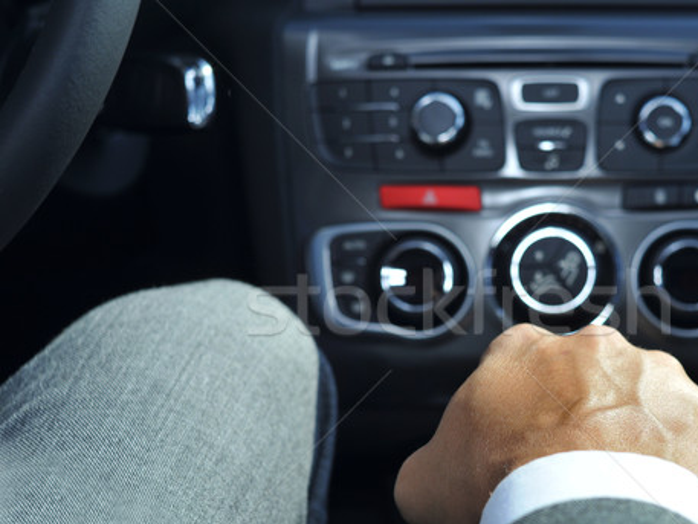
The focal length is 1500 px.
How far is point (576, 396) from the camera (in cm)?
57.2
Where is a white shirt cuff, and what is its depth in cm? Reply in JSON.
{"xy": [599, 485], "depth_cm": 50.3}
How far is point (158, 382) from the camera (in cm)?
61.6
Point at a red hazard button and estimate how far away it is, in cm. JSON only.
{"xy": [431, 197], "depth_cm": 72.3}
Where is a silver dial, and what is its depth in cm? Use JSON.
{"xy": [437, 119], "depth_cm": 70.7}
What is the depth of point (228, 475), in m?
0.602
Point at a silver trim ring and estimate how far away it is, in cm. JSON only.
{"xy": [576, 245], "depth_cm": 72.1}
